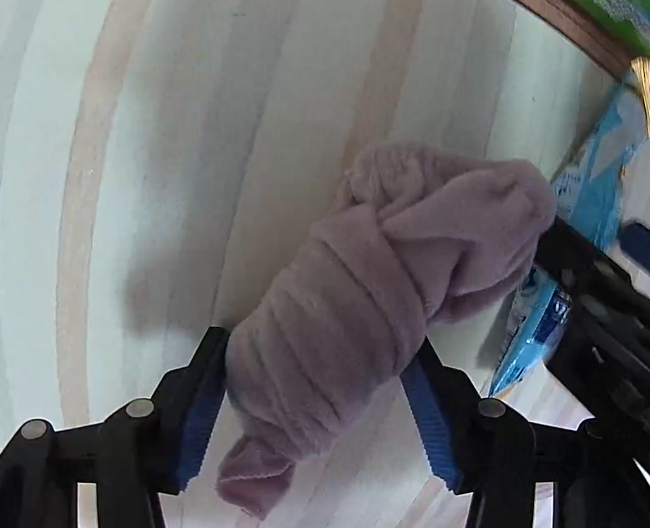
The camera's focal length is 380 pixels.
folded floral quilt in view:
no
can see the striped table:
yes
